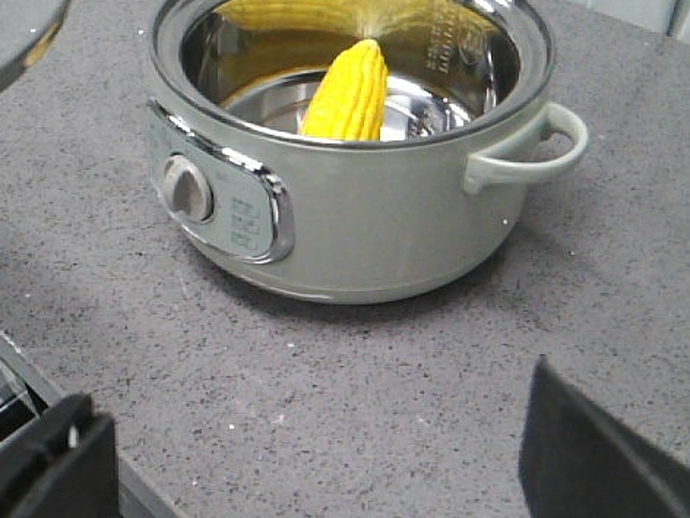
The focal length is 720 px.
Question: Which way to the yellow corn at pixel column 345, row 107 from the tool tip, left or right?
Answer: Right.

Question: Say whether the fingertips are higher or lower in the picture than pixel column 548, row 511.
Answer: Higher.

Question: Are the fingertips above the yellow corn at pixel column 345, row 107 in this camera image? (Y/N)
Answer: N.

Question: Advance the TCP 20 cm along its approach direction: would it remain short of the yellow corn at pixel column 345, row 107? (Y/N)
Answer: Y.

